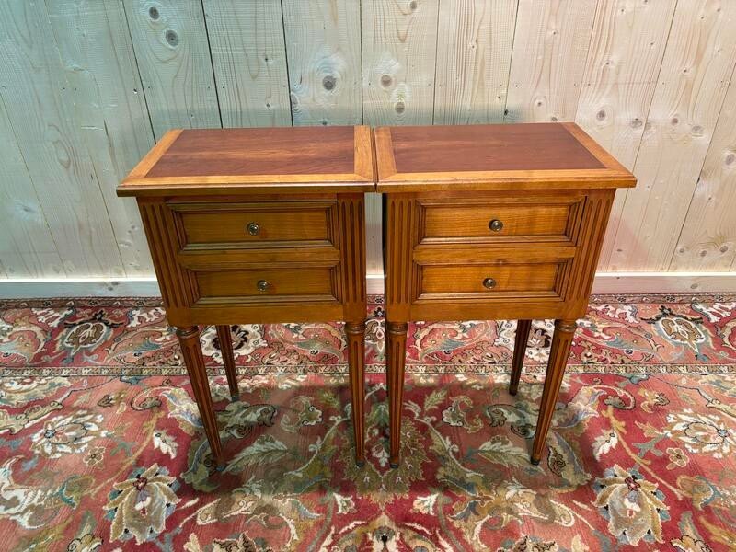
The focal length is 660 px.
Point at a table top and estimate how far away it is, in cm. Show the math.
Pixel: (493, 157)
Opposite edges: (377, 155), (629, 172)
Apparent size = sqrt((629 - 377)**2 + (172 - 155)**2) = 253 px
Actual size ~ 43.5 cm
Depth = focal length * actual size / apparent size = 660 * 43.5 / 253 = 113.5 cm
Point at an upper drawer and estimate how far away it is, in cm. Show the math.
Pixel: (254, 224)
Opposite edges: (178, 224), (329, 224)
Apparent size = 329 - 178 = 151 px
Actual size ~ 25.1 cm
Depth = focal length * actual size / apparent size = 660 * 25.1 / 151 = 109.7 cm
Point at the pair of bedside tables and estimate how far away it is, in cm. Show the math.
Pixel: (316, 237)
Opposite edges: (151, 241), (603, 230)
Apparent size = sqrt((603 - 151)**2 + (241 - 230)**2) = 452 px
Actual size ~ 77.1 cm
Depth = focal length * actual size / apparent size = 660 * 77.1 / 452 = 112.6 cm
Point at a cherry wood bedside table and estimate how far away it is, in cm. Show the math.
Pixel: (490, 236)
Opposite edges: (394, 465), (526, 126)
Apparent size = sqrt((526 - 394)**2 + (465 - 126)**2) = 364 px
Actual size ~ 62.0 cm
Depth = focal length * actual size / apparent size = 660 * 62.0 / 364 = 112.4 cm
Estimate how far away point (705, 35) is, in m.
1.520
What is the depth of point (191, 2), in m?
1.469
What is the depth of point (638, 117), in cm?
162.3
